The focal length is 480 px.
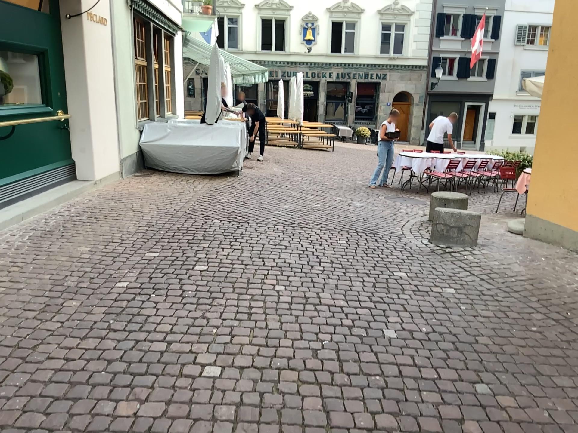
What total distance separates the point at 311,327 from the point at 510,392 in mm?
1152

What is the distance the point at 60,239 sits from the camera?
451 centimetres

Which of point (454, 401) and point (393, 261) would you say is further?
point (393, 261)

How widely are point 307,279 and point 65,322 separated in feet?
5.83

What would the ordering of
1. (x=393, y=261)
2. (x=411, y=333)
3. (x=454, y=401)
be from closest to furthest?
(x=454, y=401), (x=411, y=333), (x=393, y=261)

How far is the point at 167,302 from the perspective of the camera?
3.27m

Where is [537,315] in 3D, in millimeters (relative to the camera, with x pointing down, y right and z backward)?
(696, 1779, -3377)

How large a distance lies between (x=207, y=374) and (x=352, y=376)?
741 mm

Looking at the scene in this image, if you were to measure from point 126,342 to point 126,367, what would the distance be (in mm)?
263

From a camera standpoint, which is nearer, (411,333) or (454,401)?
(454,401)

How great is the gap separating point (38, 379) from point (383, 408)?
1.67 metres

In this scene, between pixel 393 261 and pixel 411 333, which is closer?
pixel 411 333

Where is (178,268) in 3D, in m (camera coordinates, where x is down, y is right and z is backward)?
(0.42, -0.87, -3.94)

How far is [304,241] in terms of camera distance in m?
4.92

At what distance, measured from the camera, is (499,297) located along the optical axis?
367 centimetres

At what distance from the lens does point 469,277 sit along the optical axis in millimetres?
4102

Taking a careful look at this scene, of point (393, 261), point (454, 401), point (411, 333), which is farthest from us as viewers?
point (393, 261)

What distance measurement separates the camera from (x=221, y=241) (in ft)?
15.6

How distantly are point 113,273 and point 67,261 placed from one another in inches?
18.9

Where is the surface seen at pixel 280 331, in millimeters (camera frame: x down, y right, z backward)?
(704, -26, -2943)

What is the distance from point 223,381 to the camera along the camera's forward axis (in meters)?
2.39

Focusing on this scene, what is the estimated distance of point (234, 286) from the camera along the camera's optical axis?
11.9 feet

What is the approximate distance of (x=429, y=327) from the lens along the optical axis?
309 cm
